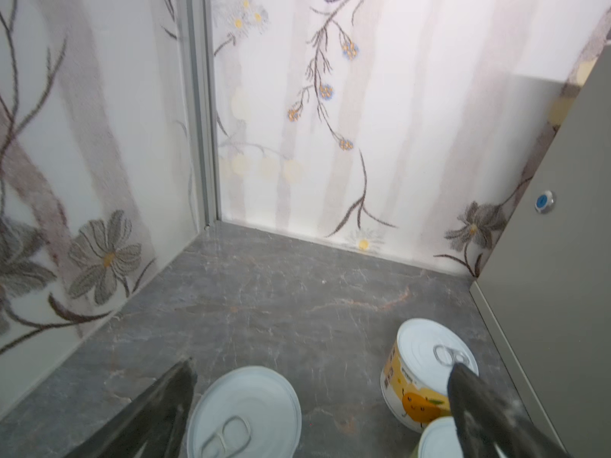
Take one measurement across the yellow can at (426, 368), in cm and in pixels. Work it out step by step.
Actual span ≈ 9.6 cm
Endpoints: (395, 415), (451, 331)
Span in pixels = √((451 − 395)² + (415 − 331)²) = 101 px
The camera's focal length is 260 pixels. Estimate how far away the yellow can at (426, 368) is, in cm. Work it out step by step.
Distance from the camera = focal length × actual span / span in pixels = 260 × 9.6 / 101 = 24.7 cm
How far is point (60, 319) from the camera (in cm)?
28.6
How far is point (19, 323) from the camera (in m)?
0.249
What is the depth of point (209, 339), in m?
0.290
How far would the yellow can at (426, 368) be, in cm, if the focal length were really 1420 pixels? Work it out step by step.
Distance from the camera = focal length × actual span / span in pixels = 1420 × 9.6 / 101 = 135.0 cm
